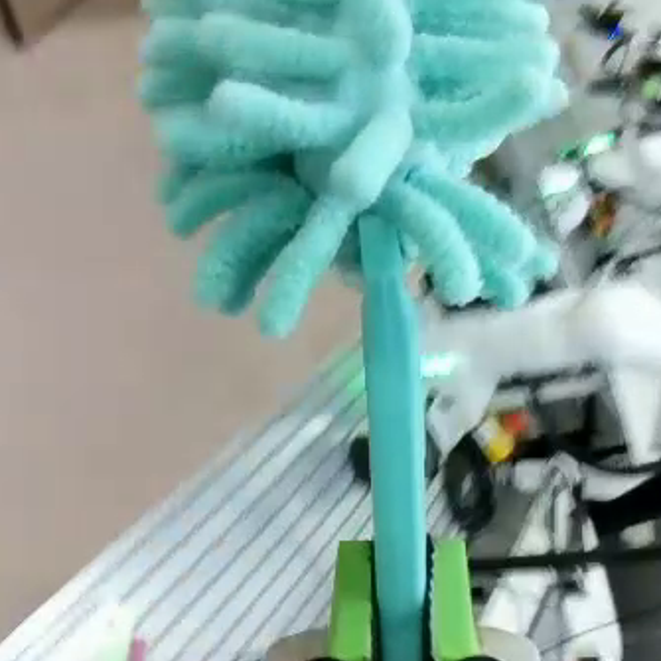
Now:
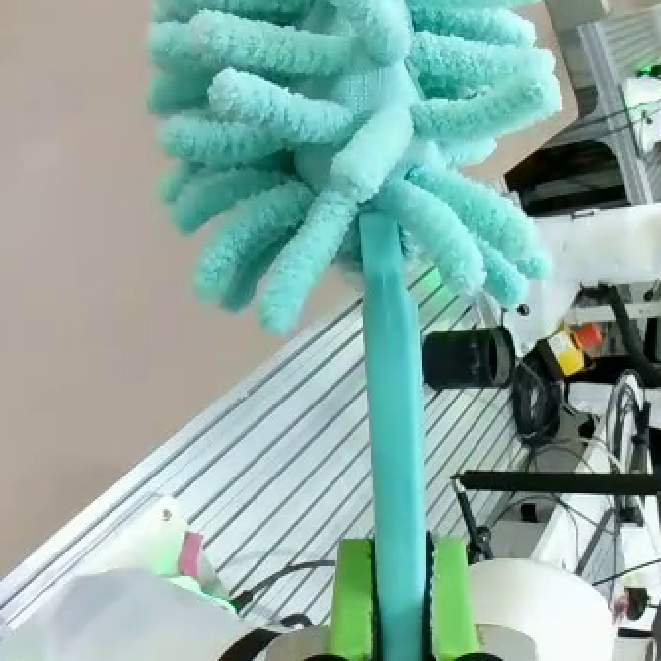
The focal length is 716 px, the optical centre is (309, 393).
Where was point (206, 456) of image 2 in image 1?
[146, 565]
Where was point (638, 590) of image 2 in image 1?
[590, 659]
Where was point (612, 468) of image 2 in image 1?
[549, 547]
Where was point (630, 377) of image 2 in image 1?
[559, 459]
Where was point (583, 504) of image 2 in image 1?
[522, 583]
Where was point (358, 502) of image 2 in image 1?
[297, 599]
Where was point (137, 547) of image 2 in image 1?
[85, 654]
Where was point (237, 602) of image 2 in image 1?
out of view
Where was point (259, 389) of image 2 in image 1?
[192, 500]
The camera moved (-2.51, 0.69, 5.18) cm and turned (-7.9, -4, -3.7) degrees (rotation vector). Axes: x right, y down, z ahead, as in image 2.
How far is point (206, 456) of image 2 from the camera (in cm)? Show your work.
Match in image 1: (146, 565)
Lens distortion: too large to triangulate
Depth ≈ 66.3 cm
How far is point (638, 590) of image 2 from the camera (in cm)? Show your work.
Match in image 1: (590, 659)
Lens distortion: too large to triangulate
Depth ≈ 127.5 cm
